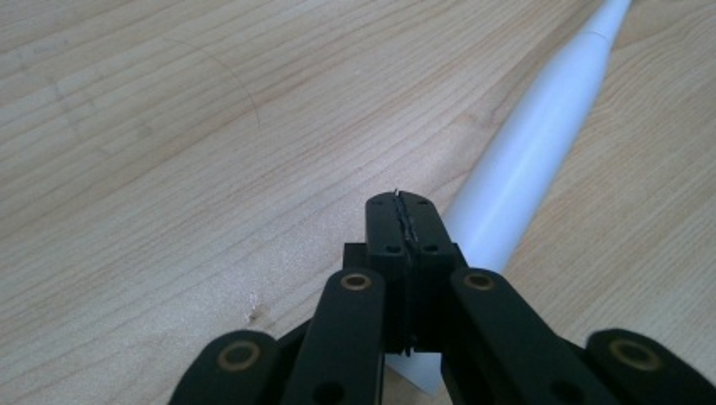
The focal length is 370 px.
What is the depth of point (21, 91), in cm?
13.9
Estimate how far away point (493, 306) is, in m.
0.07
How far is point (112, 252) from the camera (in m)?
0.12
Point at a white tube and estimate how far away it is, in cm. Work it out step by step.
Location: (495, 205)
Endpoints: (513, 111), (570, 145)
Apparent size = sqrt((570 - 513)**2 + (145 - 111)**2) = 66 px
Physical size ~ 2.4 cm
Depth = focal length * physical size / apparent size = 370 * 2.4 / 66 = 13.5 cm
